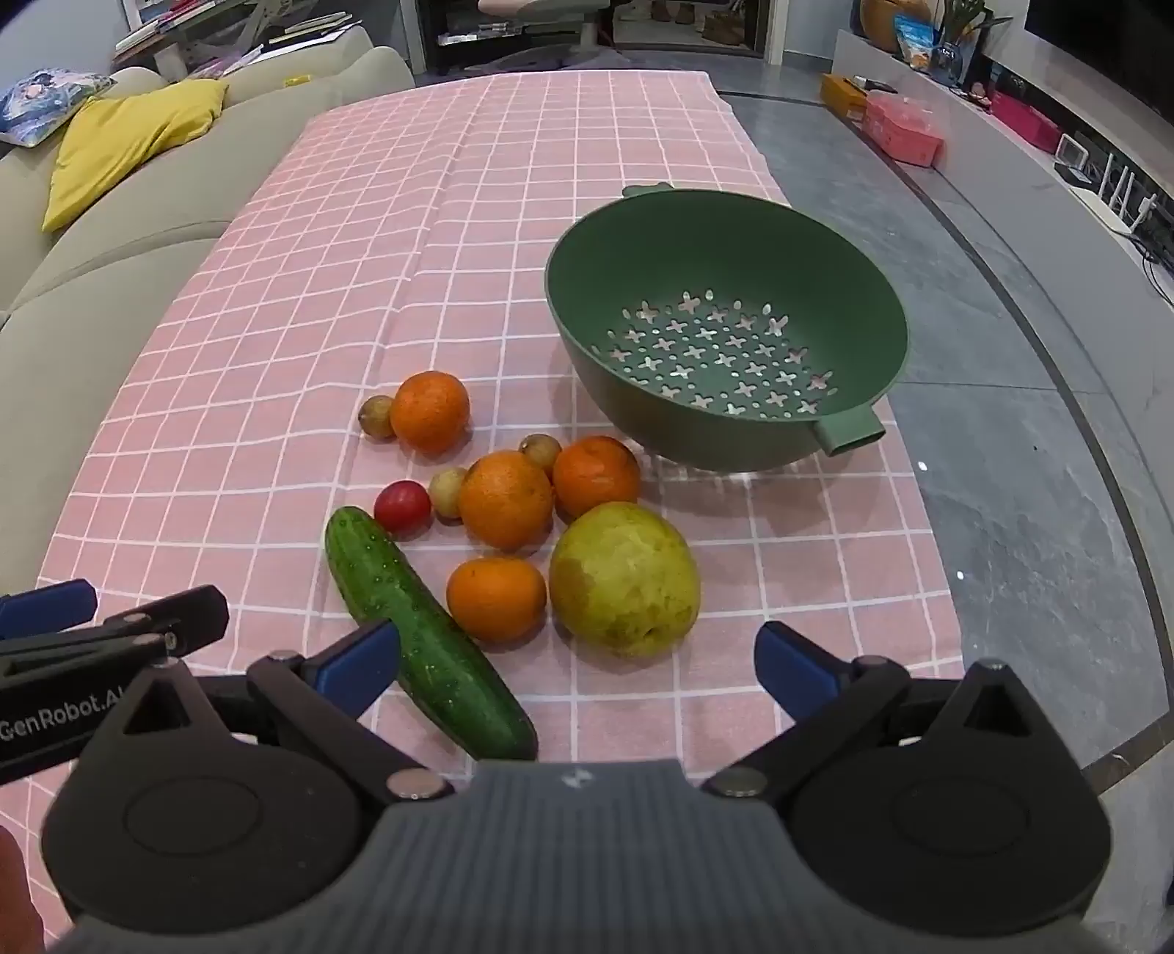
Which way do you tap the cucumber, right or left in this view, to open the gap between it and the yellow fruit at [625, 584]?
=> left
To crop this photo so the yellow fruit at [625, 584] stays in but the cucumber is cut off, which side should I trim from, right or left?
=> left
If the image is revealed gradually from the bottom up, which of the cucumber or the green colander appears last?
=> the green colander
Imagine walking toward the camera from a point far beyond both objects along its line of sight. Which would you reach second, the cucumber or the green colander?
=> the cucumber
Treated as a south-up map, would the yellow fruit at [625, 584] lie to the south of the green colander?
=> no
